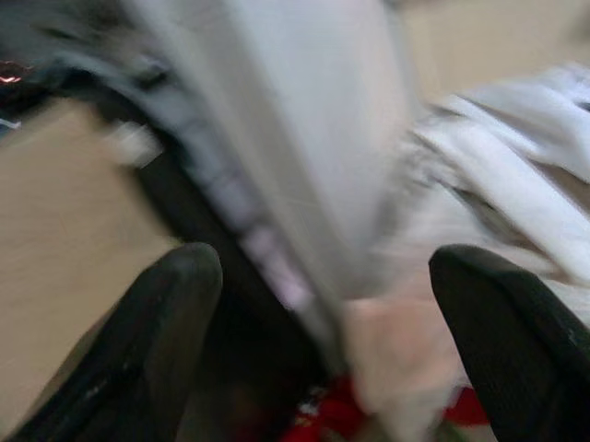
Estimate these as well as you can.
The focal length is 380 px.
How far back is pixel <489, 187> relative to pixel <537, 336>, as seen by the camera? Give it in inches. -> Around 10.4 inches, I think.
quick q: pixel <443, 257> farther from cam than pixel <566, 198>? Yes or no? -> no
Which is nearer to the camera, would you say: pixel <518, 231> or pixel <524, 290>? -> Pixel <524, 290> is in front.
